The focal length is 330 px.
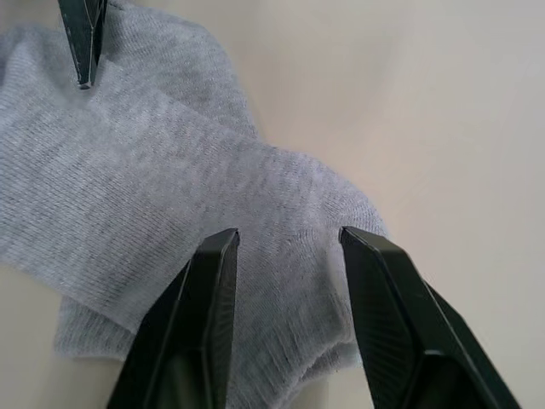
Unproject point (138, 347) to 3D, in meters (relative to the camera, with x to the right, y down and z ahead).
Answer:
(-0.024, 0.026, 0.059)

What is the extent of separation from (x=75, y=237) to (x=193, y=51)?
3.48 inches

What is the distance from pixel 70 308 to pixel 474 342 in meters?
0.108

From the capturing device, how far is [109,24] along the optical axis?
141mm

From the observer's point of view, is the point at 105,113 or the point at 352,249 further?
the point at 105,113

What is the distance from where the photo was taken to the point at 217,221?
4.32 inches

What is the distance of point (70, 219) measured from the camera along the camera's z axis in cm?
10.3

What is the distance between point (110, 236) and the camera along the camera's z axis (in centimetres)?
10.2

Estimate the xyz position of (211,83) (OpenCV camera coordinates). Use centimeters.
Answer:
(-2.5, -4.8, 13.6)

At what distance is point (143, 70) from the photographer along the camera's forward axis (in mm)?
137

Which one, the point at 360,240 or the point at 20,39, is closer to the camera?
the point at 360,240

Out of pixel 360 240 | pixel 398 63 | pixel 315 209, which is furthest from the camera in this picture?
pixel 398 63

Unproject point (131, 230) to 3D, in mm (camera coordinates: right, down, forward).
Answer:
(-44, 9, 104)

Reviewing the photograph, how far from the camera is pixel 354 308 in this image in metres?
0.081

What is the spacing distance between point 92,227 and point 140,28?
0.299ft

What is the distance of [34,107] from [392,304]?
0.135 metres

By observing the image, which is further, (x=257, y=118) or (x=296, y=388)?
(x=257, y=118)

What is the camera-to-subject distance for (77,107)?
0.411 ft

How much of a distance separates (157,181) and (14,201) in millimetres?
44

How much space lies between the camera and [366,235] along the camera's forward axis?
0.085 m

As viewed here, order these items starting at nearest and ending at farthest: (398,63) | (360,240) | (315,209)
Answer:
1. (360,240)
2. (315,209)
3. (398,63)

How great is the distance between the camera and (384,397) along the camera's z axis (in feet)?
0.219

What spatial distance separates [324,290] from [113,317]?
0.062 m
